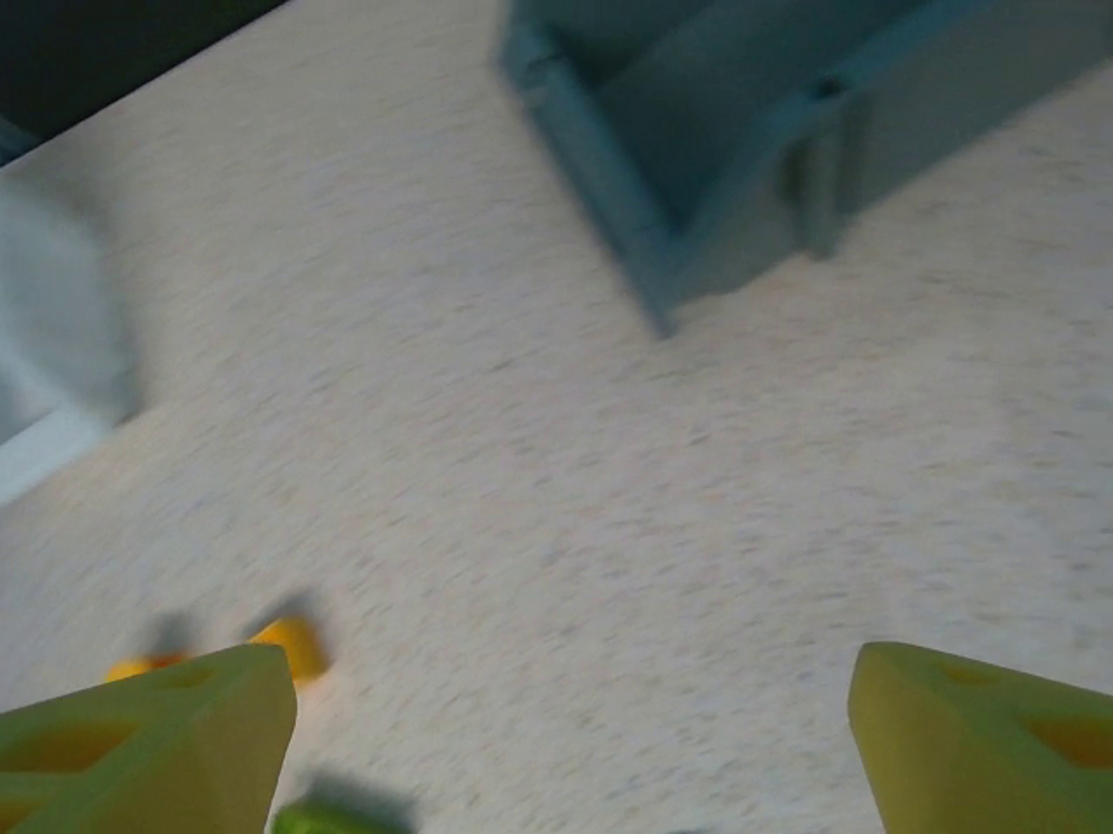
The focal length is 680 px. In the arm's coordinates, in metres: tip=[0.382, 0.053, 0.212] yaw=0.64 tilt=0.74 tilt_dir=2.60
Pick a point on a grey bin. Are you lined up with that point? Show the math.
Grey bin: pixel (720, 131)
Where the gripper would land if lowered straight down: (730, 606)
Offset right in the picture ≈ 0.010 m
Offset up in the picture ≈ 0.211 m
Picture right, in the arm's axes = (cos(yaw), sin(yaw)) = (cos(0.64), sin(0.64)) = (0.802, 0.597)
Picture up, in the arm's axes = (-sin(yaw), cos(yaw)) = (-0.597, 0.802)
Move = offset right · picture right + offset up · picture up = 0.010 · (0.802, 0.597) + 0.211 · (-0.597, 0.802) = (-0.118, 0.175) m
Goal = tip + move = (0.382, 0.053) + (-0.118, 0.175) = (0.264, 0.228) m
Distance to move = √((-0.118)² + 0.175²) = 0.211 m
Lined up (within 0.02 m)? 0.211 ≥ 0.02, so no
